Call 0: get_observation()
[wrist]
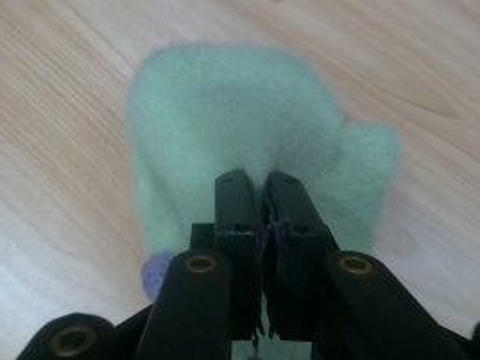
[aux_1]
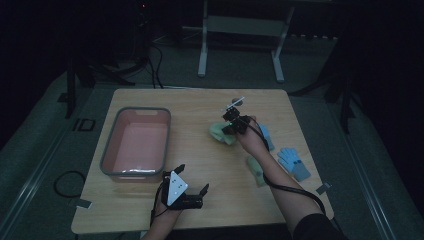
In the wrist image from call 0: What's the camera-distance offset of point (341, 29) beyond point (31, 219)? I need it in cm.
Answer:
Approx. 3.1 centimetres.
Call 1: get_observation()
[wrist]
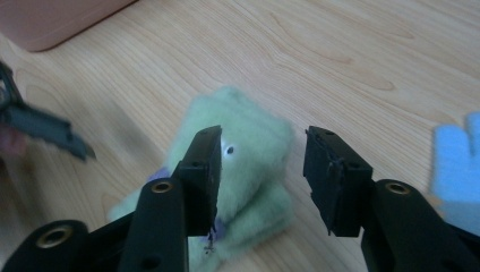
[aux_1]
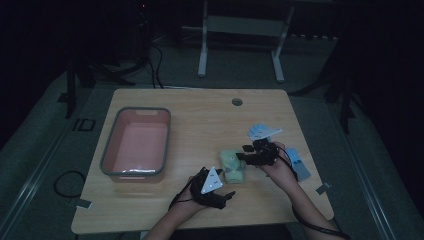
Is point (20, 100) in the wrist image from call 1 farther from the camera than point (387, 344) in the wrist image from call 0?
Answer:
Yes.
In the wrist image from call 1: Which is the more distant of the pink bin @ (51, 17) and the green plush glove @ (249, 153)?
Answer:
The pink bin.
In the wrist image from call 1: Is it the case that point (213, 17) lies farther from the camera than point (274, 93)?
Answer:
Yes.
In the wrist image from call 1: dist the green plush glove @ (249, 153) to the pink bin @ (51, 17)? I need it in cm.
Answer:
Approx. 24.7 centimetres.
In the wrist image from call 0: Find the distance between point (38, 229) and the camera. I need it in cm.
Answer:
Approx. 16.2 centimetres.
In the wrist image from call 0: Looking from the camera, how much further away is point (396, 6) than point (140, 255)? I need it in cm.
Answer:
Approx. 3.6 centimetres.
